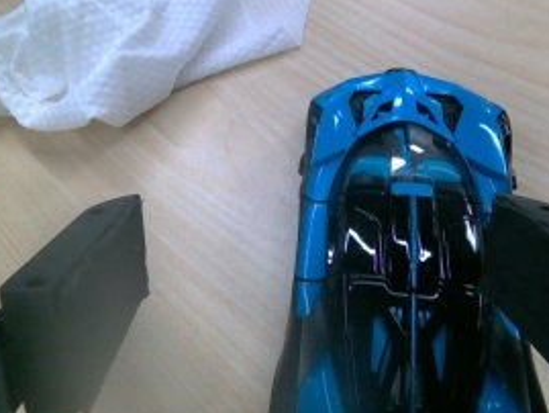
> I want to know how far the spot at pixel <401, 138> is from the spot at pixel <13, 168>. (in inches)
6.1
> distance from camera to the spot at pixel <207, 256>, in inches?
6.2
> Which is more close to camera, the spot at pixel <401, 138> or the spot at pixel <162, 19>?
spot at pixel <401, 138>
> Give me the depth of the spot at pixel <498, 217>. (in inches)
3.4
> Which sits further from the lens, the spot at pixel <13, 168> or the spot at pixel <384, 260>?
spot at pixel <13, 168>
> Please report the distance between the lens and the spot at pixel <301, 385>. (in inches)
4.3
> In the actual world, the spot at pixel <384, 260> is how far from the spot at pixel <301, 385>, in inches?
1.5
